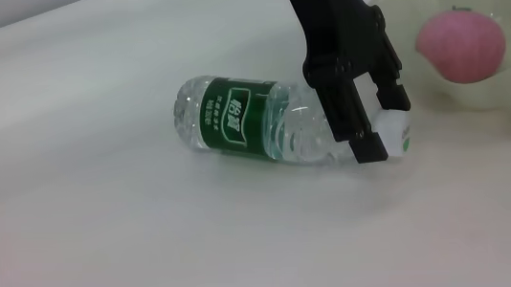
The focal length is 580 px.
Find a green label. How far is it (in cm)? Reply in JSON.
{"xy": [233, 106], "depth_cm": 43.6}
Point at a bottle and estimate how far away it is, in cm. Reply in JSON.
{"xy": [274, 121], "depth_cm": 42.3}
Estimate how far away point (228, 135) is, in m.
0.44
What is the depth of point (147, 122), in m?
0.54
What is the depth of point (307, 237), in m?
0.38
